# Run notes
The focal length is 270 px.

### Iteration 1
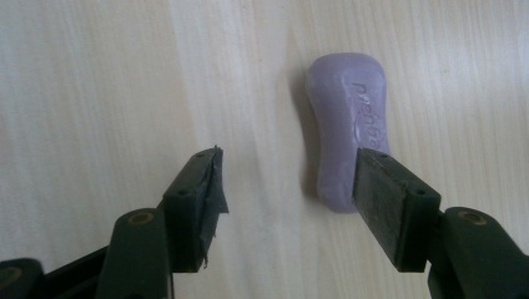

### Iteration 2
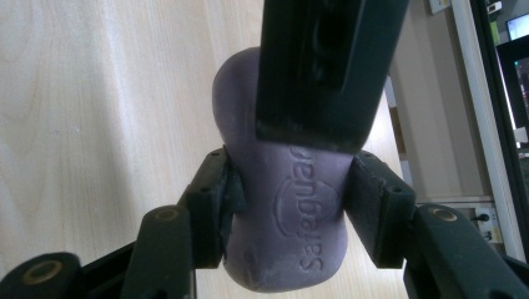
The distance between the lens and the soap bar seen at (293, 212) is 8.1 cm.
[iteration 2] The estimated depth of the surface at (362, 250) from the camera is 36.5 cm.
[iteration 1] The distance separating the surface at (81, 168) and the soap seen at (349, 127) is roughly 13.7 cm.
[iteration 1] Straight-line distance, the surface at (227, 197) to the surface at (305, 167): 5.2 cm.
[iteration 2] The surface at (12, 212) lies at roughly 12.5 cm from the camera.
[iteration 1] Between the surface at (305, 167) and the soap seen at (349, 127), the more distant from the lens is the surface at (305, 167).
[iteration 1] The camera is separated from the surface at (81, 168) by 13.0 cm.
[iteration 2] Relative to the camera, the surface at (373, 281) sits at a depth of 38.0 cm.
